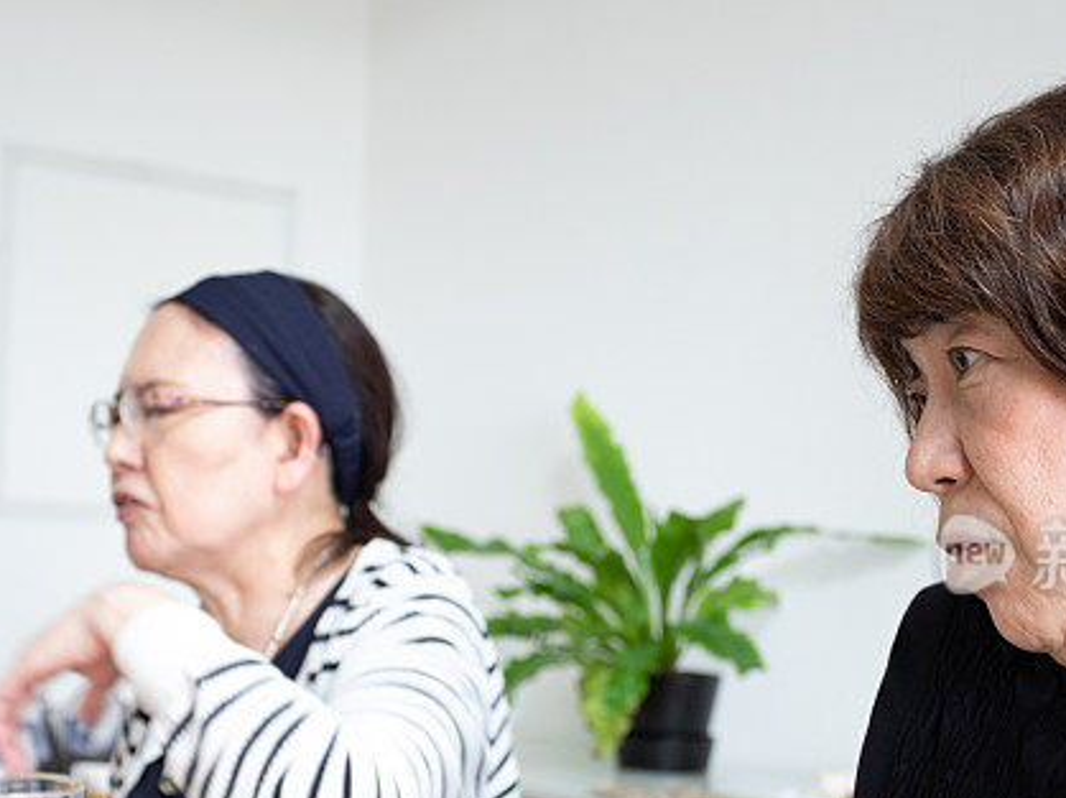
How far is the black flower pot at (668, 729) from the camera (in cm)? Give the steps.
Edges: (670, 670), (670, 776)
True size ≈ 21.4 cm
Apparent size = 776 - 670 = 106 px
Focal length ≈ 1810 px
Distance from the camera = focal length × true size / apparent size = 1810 × 21.4 / 106 = 365.4 cm
